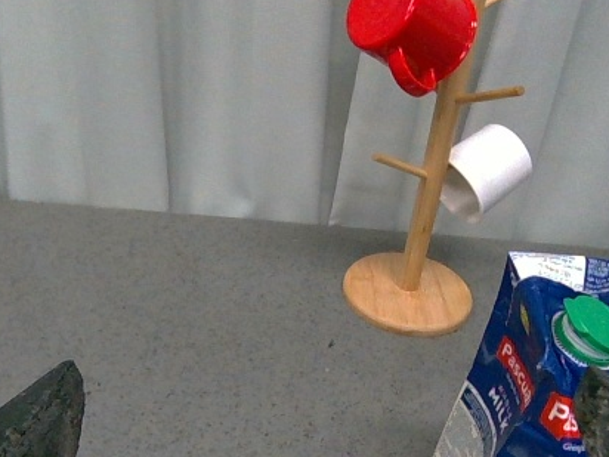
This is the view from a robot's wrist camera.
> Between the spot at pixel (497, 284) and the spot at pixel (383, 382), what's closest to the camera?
The spot at pixel (383, 382).
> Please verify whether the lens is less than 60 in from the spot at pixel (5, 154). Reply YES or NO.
YES.
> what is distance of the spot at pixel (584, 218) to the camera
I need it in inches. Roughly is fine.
29 in.
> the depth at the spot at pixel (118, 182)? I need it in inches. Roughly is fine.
28 in.
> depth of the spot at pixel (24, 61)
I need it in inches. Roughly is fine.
25 in.
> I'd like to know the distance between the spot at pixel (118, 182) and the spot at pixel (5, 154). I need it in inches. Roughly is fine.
6 in.
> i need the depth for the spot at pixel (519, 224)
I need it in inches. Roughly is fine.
29 in.
